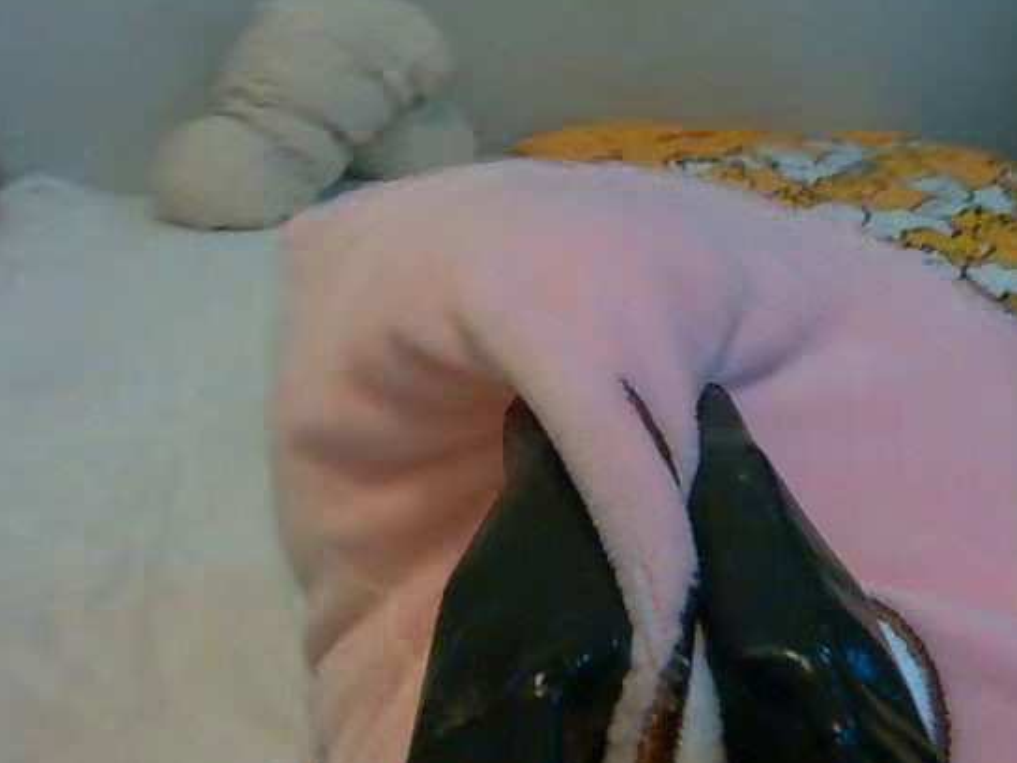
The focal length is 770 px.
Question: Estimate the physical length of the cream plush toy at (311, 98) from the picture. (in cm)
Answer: End to end, the cream plush toy at (311, 98) spans about 38 cm.

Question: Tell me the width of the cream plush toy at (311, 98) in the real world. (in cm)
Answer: The real-world width of the cream plush toy at (311, 98) is close to 24 cm.

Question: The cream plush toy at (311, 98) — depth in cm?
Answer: The camera is separated from the cream plush toy at (311, 98) by 94 cm.

